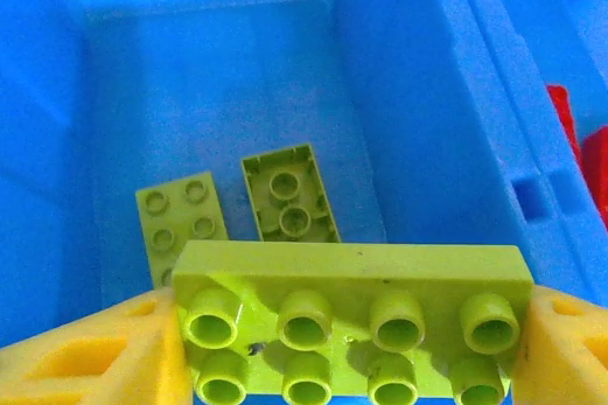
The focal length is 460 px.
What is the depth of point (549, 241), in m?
0.11
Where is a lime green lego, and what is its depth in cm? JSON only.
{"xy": [288, 198], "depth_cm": 18.9}
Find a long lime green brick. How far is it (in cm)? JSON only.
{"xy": [312, 322], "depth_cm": 8.3}
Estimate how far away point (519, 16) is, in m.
0.28
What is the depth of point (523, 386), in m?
0.09
